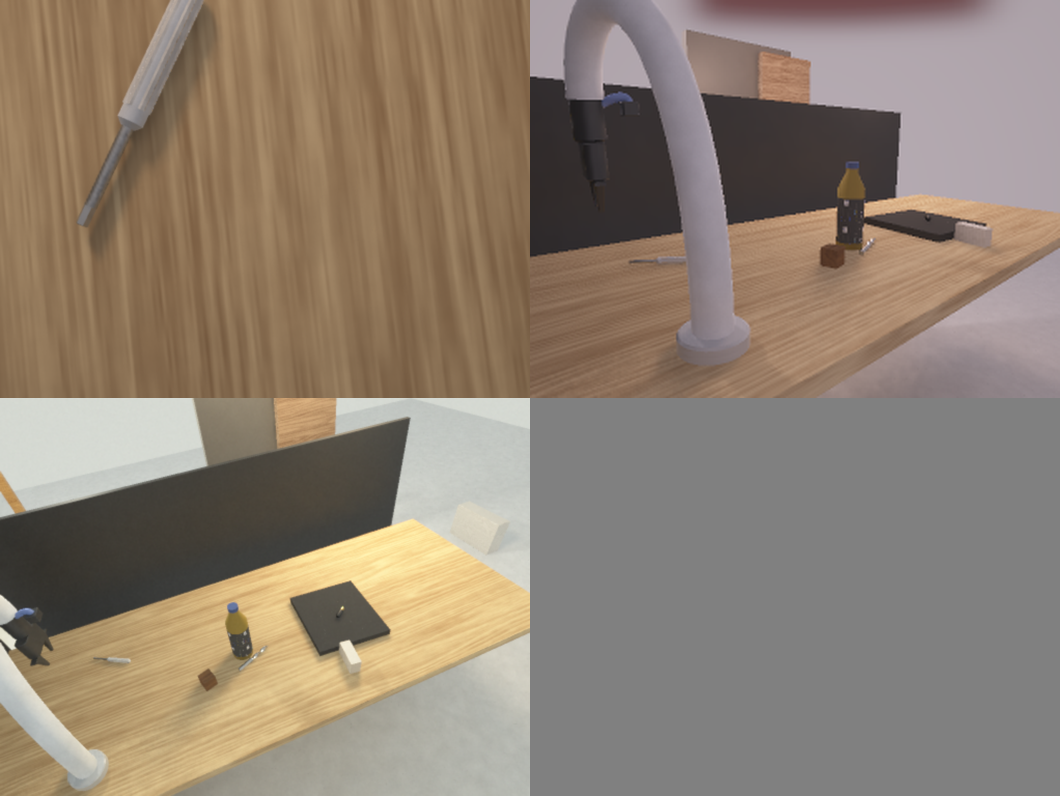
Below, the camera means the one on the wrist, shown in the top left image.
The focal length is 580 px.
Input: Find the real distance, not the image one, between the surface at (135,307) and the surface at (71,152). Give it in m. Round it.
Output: The distance of the surface at (135,307) from the surface at (71,152) is about 0.08 m.
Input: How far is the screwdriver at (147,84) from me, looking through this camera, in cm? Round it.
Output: From the lens, the screwdriver at (147,84) is about 28 cm away.
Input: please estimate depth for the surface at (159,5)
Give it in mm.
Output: The range from the camera to the surface at (159,5) is 291 mm.
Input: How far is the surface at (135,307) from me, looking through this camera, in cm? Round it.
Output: The z-distance from the camera to the surface at (135,307) is 28 cm.
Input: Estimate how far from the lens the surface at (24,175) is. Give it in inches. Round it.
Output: In this image, the depth of the surface at (24,175) is roughly 11 in.
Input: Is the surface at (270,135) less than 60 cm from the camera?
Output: Yes
